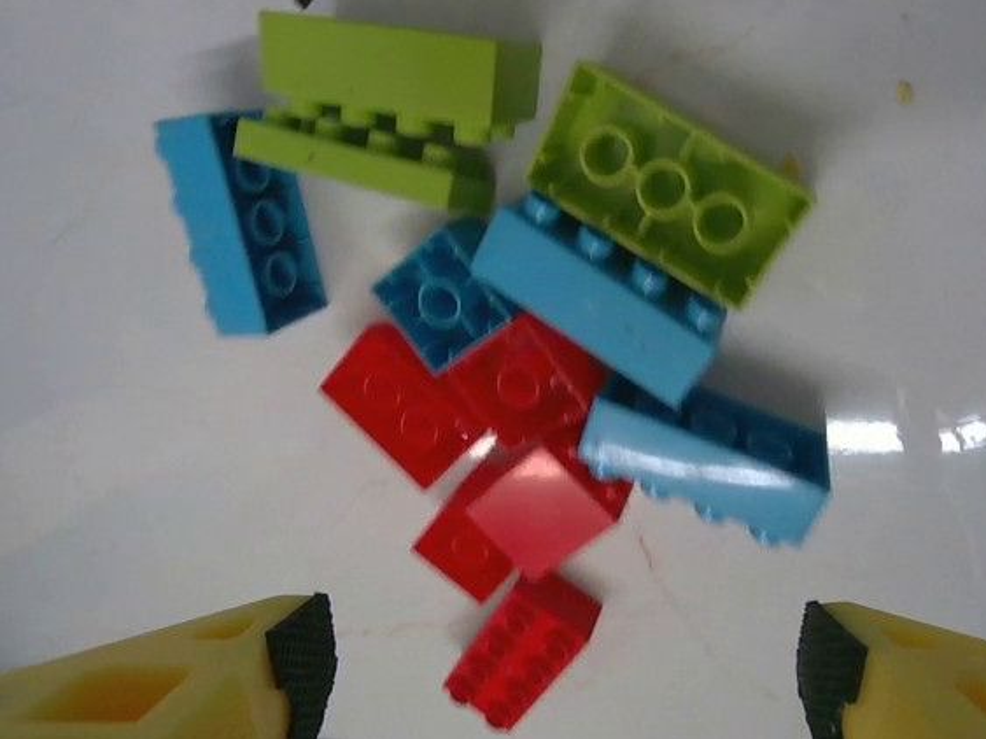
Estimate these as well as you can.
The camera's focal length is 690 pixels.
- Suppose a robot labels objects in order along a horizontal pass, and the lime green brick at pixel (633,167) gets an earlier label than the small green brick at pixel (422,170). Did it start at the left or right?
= right
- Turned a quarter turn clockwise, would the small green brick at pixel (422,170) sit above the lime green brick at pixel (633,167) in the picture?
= yes
